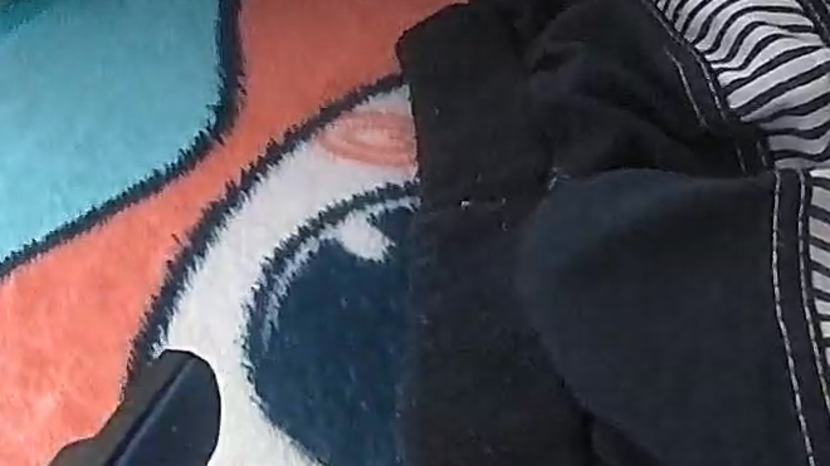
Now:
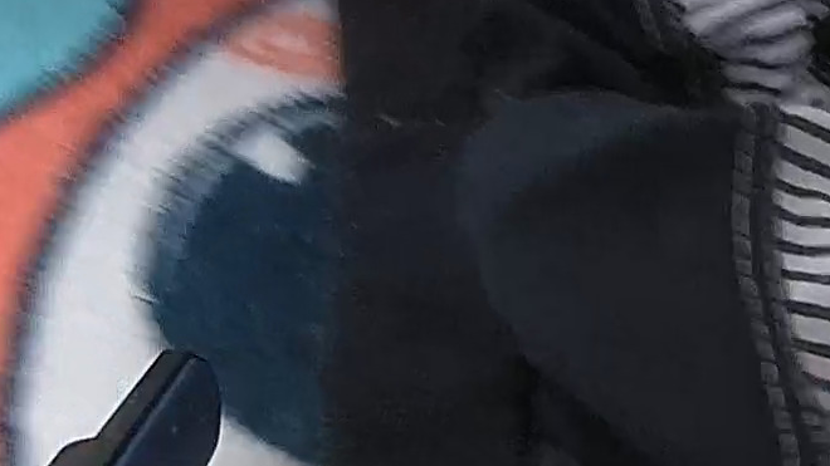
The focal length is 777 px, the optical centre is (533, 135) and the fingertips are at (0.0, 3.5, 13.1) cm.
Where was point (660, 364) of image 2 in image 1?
[700, 401]
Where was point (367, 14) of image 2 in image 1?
[439, 107]
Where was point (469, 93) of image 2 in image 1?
[539, 176]
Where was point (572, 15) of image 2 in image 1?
[624, 100]
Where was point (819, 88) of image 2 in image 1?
out of view
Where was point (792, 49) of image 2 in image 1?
[826, 116]
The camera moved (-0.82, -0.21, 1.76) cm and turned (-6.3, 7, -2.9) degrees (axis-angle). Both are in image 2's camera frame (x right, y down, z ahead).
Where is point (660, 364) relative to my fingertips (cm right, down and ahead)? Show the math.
Match in image 1: (700, 401)
Lens distortion: noticeable, but triangulation still works here
Corrected for the turn = (700, 401) rotated by (6.3, -7, 2.9) degrees = (588, 310)
Disparity in x = 588 - 660 = -72 px
Pixels from centre = 588 - 533 = 55 px
Depth = (focal length * move right - pixels from centre * move ahead) / disparity = (777 * (-0.82) - 55 * 1.76) / (-72) = (-637.14 - 96.8) / (-72) = -733.94 / (-72) = 10.2 cm
Right of the camera = (x - centre x) * depth / focal length = (660 - 533) * 10.2 / 777 = 1.7 cm
Down from the camera = (y - centre y) * depth / focal length = (364 - 135) * 10.2 / 777 = 3.0 cm
From the fingertips = (right, down, depth) - fingertips = (1.7, 3.0, 10.2) - (0.0, 3.5, 13.1) = (1.7, -0.5, -2.9) cm
Between the fingers? maybe
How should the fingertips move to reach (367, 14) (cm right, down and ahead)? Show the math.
Match in image 1: (439, 107)
Lens distortion: too large to triangulate
Estimated depth: about 17.7 cm
Right of the camera = (x - centre x) * depth / focal length = (367 - 533) * 17.7 / 777 = -3.8 cm
Down from the camera = (y - centre y) * depth / focal length = (14 - 135) * 17.7 / 777 = -2.8 cm
From the fingertips = (right, down, depth) - fingertips = (-3.8, -2.8, 17.7) - (0.0, 3.5, 13.1) = (-3.8, -6.3, 4.6) cm
Between the fingers? no
